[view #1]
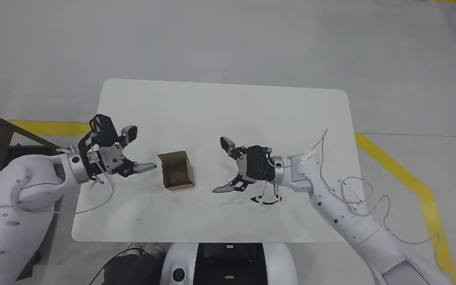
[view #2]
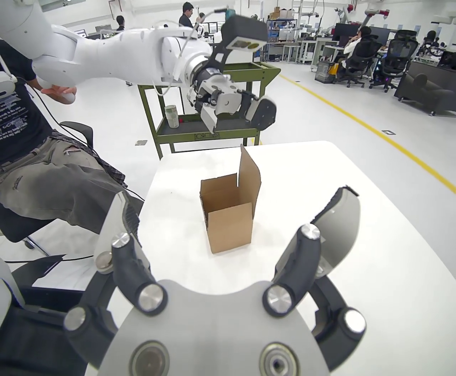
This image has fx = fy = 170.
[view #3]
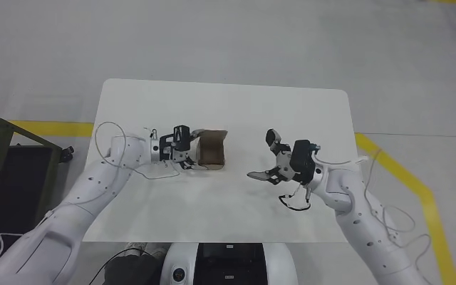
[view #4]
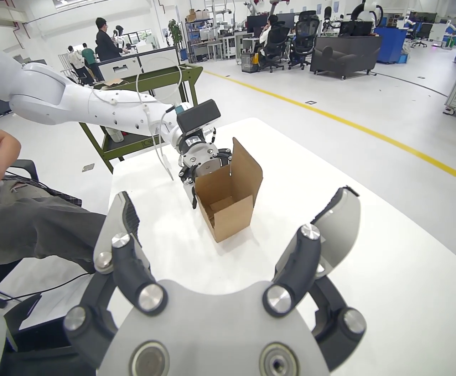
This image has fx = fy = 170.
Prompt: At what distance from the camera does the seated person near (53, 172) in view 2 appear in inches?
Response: Approx. 20.9 inches

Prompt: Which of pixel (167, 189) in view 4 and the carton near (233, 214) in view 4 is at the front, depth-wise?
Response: The carton near (233, 214) in view 4

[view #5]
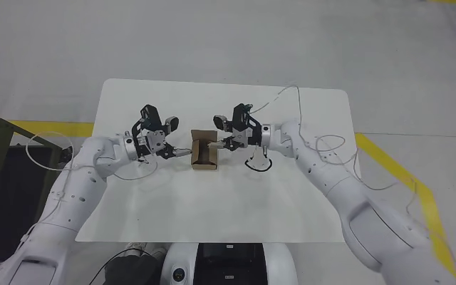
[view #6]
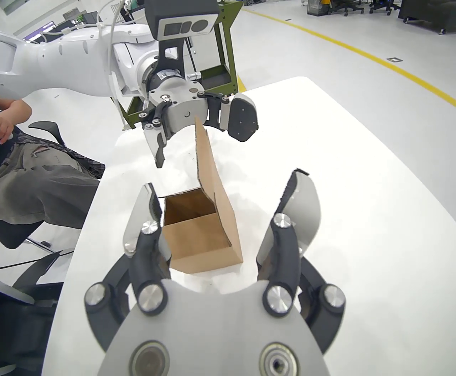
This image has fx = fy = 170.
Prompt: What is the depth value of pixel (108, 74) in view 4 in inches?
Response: Approx. 56.8 inches

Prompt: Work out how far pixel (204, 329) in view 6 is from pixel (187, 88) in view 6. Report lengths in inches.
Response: Approx. 9.6 inches

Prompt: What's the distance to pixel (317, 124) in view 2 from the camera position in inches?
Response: Approx. 80.1 inches

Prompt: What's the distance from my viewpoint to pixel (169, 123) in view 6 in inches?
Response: Approx. 8.4 inches

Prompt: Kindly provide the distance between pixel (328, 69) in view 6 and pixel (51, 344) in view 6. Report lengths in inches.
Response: Approx. 94.0 inches

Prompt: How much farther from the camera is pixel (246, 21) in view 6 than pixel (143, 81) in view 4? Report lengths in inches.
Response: 106.6 inches

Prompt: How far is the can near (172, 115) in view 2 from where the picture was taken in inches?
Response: Approx. 44.0 inches

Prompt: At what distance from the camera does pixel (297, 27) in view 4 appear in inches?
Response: Approx. 134.4 inches

